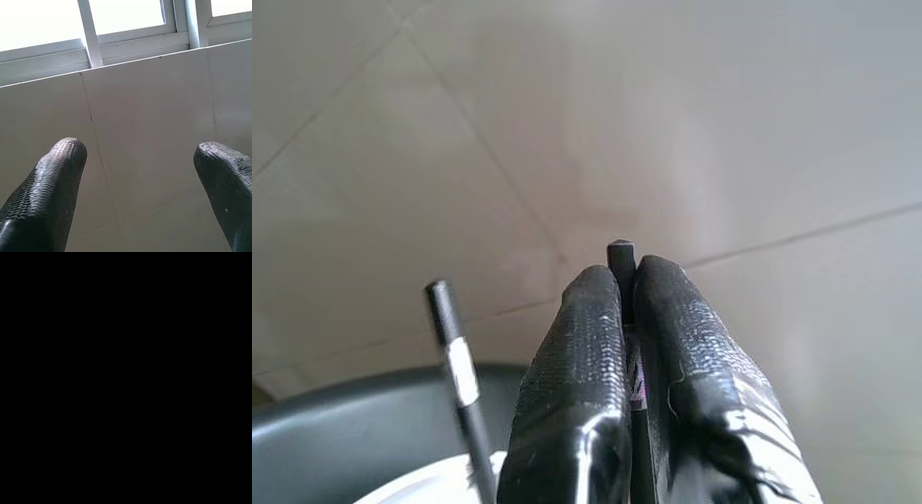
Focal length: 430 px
the chopstick at (621,256) further than 7.6 cm from cam
yes
Estimate how far the point at (778,224) lies from the chopstick at (621,256) in the physical scene. I need it in cm.
15.7 cm
Which object lies further away from the lens, the point at (785,190) or the point at (684,21)?
the point at (785,190)
Taking 40 cm as the threshold, is the point at (921,214) beyond it from the camera?
no
